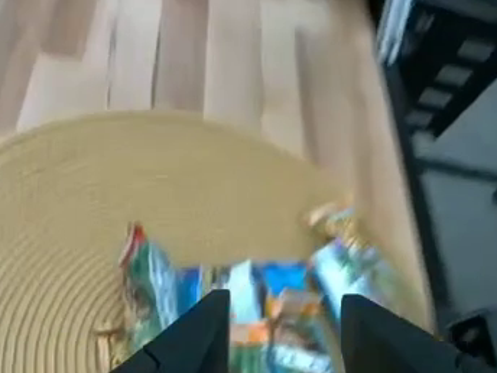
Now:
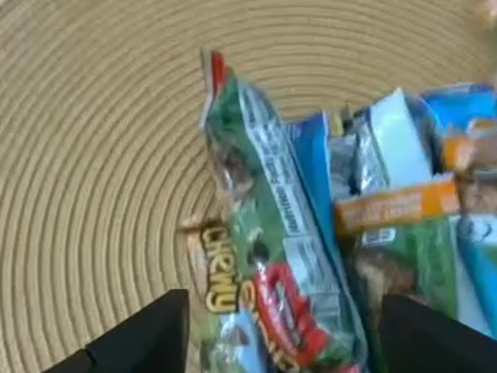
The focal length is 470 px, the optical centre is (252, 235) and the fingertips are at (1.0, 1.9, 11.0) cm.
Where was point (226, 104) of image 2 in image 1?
[139, 258]
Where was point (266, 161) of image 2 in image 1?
[159, 297]
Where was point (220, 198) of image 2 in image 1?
[126, 316]
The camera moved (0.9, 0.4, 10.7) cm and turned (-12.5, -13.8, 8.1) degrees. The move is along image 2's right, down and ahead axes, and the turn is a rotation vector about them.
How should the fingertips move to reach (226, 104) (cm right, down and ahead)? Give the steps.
Match in image 1: (139, 258)
Lens distortion: small
Corrected for the turn = (139, 258) rotated by (12.5, 13.8, -8.1) degrees = (251, 163)
Parallax in y = 163 - 104 = 59 px
Pixels from centre = 163 - 235 = -72 px
Depth = (focal length * move down - pixels from centre * move ahead) / parallax = (470 * 0.4 - (-72) * 10.7) / 59 = (188 - (-770.4)) / 59 = 958.4 / 59 = 16.2 cm
Right of the camera = (x - centre x) * depth / focal length = (226 - 252) * 16.2 / 470 = -0.9 cm
Down from the camera = (y - centre y) * depth / focal length = (104 - 235) * 16.2 / 470 = -4.5 cm
Offset = (right, down, depth) - fingertips = (-0.9, -4.5, 16.2) - (1.0, 1.9, 11.0) = (-1.9, -6.4, 5.2) cm
Is that point where the fingertips would close? no
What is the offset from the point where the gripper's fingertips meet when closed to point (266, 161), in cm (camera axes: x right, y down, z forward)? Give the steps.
Match in image 1: (159, 297)
Lens distortion: small
Corrected for the turn = (159, 297) rotated by (12.5, 13.8, -8.1) degrees = (276, 198)
Parallax in y = 198 - 161 = 37 px
Pixels from centre = 198 - 235 = -37 px
Depth = (focal length * move down - pixels from centre * move ahead) / parallax = (470 * 0.4 - (-37) * 10.7) / 37 = (188 - (-395.9)) / 37 = 583.9 / 37 = 15.8 cm
Right of the camera = (x - centre x) * depth / focal length = (266 - 252) * 15.8 / 470 = 0.5 cm
Down from the camera = (y - centre y) * depth / focal length = (161 - 235) * 15.8 / 470 = -2.5 cm
Offset = (right, down, depth) - fingertips = (0.5, -2.5, 15.8) - (1.0, 1.9, 11.0) = (-0.5, -4.4, 4.8) cm
Is that point where the fingertips would close? no
